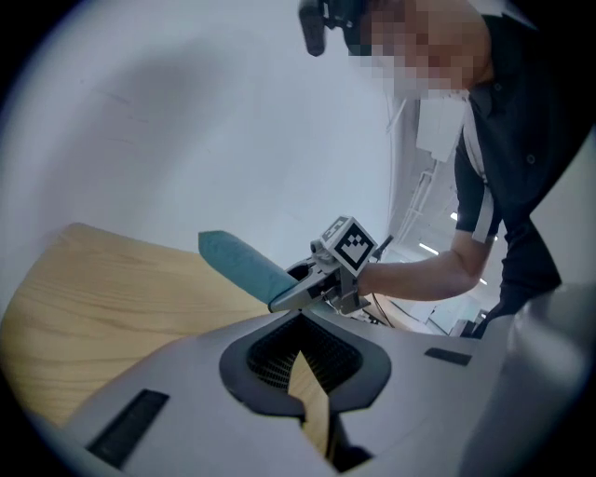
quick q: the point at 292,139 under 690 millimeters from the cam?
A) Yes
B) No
A) Yes
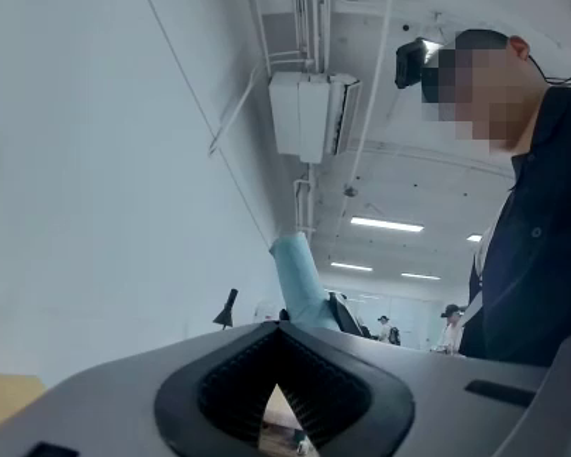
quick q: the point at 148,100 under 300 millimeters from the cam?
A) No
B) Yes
A) No
